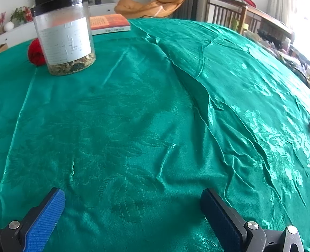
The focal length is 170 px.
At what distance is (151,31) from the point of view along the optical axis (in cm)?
38.3

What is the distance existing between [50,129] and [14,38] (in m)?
3.048

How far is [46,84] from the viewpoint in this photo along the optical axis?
0.197 m

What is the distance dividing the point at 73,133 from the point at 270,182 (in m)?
0.192

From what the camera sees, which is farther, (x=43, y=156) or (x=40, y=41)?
(x=40, y=41)

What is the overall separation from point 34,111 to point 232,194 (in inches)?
8.71

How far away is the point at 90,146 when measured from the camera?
0.133 metres

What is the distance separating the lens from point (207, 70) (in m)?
0.247

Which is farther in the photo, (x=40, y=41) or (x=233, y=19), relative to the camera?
(x=233, y=19)

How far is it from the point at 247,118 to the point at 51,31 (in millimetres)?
269

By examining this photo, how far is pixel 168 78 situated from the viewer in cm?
21.3

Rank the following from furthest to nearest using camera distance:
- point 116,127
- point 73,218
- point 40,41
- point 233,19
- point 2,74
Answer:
point 233,19 → point 2,74 → point 40,41 → point 116,127 → point 73,218

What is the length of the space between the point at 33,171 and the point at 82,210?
0.058 m

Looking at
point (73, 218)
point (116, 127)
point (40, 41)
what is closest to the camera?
point (73, 218)

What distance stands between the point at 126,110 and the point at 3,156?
140 mm

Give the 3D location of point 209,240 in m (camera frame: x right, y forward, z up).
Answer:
(0.041, 0.089, -0.076)

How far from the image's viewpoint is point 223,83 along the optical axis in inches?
8.88

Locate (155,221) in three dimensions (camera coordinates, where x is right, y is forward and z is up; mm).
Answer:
(2, 96, -62)

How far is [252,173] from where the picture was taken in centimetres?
12.6

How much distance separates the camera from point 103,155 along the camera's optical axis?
12.8 centimetres

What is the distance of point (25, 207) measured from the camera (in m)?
0.086

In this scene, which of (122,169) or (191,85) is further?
(191,85)

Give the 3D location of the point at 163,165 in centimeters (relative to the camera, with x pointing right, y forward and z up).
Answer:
(0.7, 12.7, -3.0)
